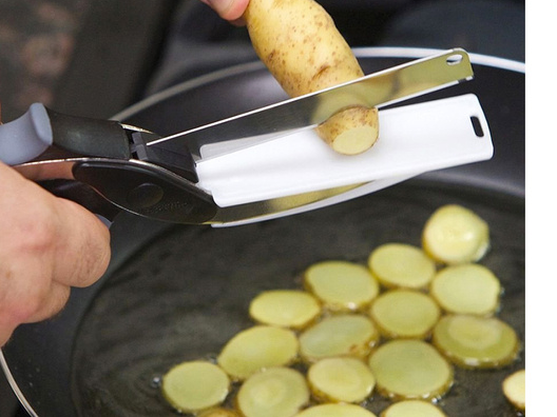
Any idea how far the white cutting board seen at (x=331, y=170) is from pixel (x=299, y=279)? 104mm
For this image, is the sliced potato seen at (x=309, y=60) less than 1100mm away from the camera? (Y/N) Y
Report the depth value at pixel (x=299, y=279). 553mm
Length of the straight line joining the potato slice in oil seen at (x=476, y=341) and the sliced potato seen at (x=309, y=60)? 140mm
